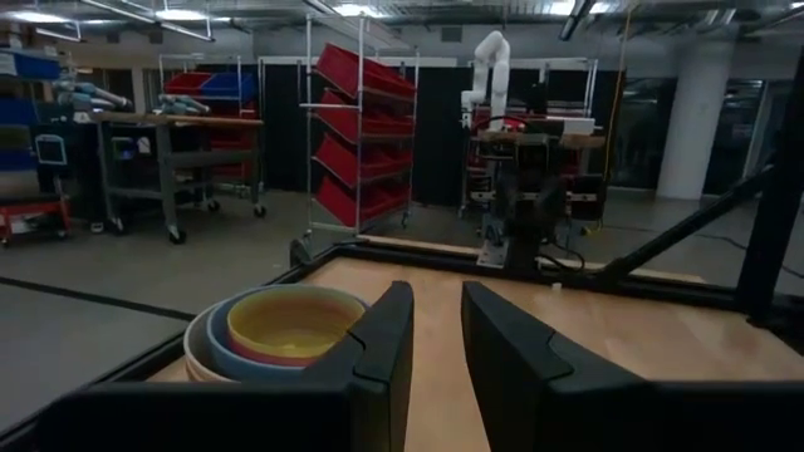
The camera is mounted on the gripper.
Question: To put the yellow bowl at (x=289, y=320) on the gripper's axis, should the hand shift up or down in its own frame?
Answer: Down.

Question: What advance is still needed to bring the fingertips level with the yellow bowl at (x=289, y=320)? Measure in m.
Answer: About 0.259 metres.

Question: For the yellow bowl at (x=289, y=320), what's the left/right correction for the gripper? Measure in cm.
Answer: Left 12.8 centimetres.

